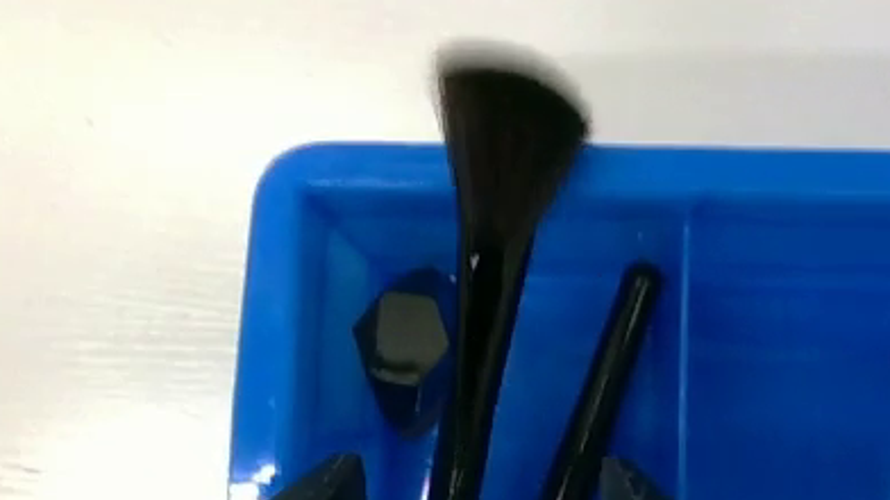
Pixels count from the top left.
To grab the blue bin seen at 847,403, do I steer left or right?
Confirmed: right.
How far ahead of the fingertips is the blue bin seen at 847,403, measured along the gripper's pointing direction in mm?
The blue bin seen at 847,403 is 70 mm ahead.
